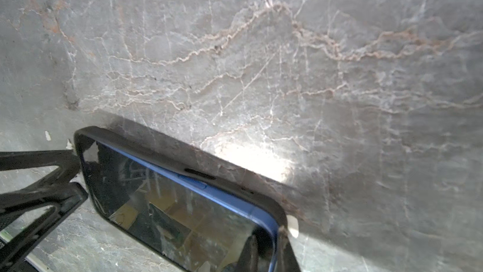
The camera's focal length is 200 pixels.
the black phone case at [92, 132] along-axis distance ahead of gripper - 5.5 cm
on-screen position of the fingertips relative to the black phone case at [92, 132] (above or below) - Below
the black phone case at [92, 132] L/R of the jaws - Left
